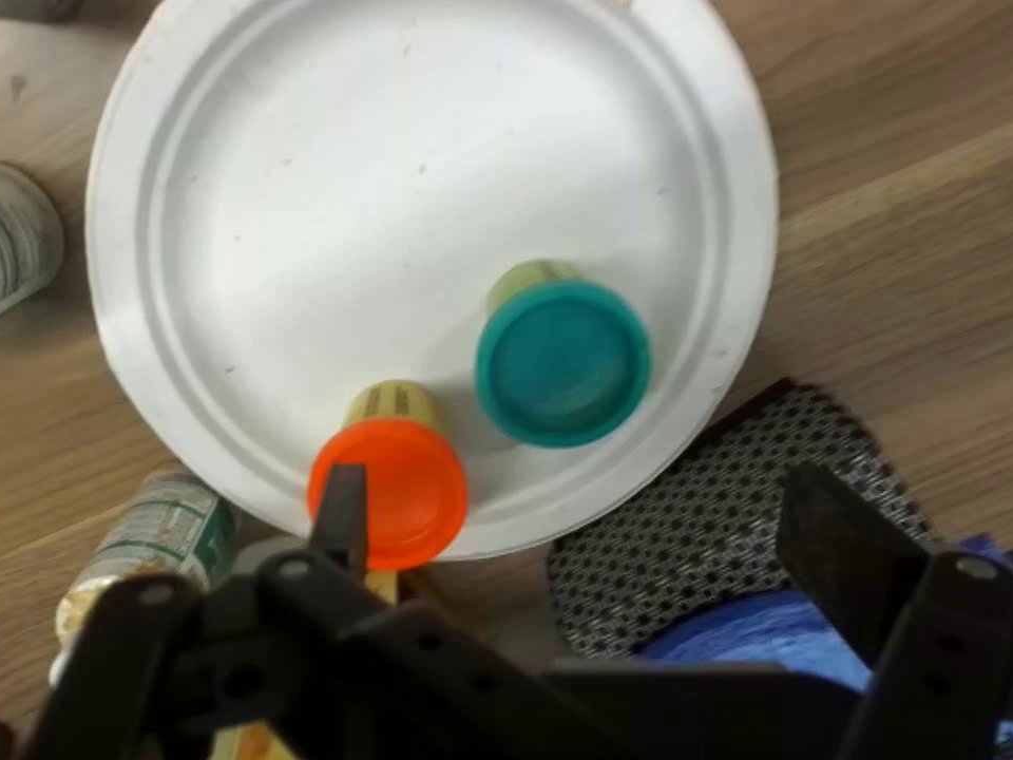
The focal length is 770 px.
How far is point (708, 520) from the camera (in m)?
0.251
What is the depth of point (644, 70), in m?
0.231
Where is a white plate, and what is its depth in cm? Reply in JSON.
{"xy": [406, 191], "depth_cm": 25.5}
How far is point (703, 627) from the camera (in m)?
0.242
